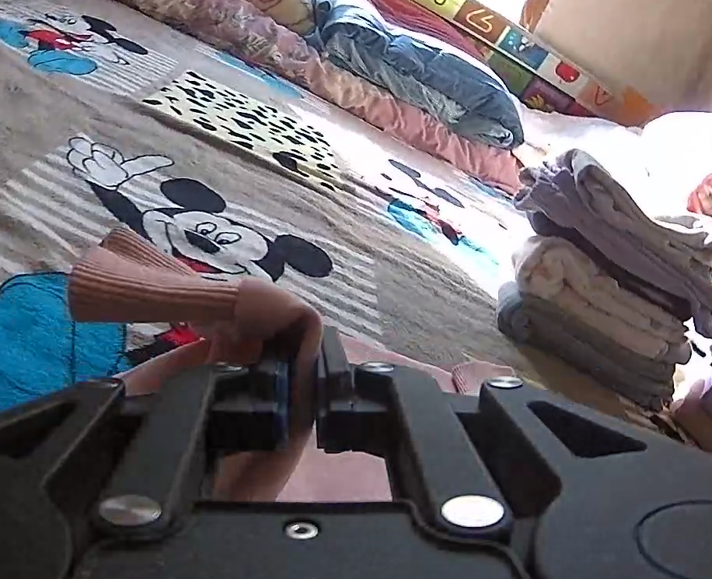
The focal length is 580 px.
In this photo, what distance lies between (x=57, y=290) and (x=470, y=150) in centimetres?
119.2

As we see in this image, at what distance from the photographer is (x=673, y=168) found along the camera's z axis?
3.570 feet

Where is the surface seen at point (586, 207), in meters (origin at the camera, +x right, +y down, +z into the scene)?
(0.231, -0.075, 0.543)

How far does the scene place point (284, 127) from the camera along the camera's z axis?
2.839 ft

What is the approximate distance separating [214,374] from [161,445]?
0.027m

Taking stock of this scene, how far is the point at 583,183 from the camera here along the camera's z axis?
0.533m

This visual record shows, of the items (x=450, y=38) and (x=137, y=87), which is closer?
(x=137, y=87)

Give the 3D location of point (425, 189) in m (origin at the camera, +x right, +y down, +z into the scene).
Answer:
(0.120, -0.168, 0.975)

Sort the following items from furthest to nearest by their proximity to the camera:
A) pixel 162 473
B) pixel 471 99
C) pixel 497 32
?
pixel 497 32 > pixel 471 99 > pixel 162 473

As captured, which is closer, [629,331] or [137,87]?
[629,331]

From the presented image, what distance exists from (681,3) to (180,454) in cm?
228.6

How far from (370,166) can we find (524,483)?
2.837ft

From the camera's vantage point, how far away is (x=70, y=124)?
0.475 metres

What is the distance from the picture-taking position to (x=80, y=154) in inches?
17.27

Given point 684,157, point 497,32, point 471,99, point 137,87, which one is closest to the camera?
point 137,87

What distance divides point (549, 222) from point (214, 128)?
41.1 cm

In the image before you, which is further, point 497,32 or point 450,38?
point 497,32

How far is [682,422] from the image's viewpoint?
604 mm

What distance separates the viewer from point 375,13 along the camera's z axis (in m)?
1.305

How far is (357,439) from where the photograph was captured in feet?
0.332

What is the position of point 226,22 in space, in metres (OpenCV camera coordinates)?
(-0.280, -0.582, 1.152)

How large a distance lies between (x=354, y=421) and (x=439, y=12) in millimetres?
1761

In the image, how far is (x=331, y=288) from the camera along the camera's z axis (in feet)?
1.543
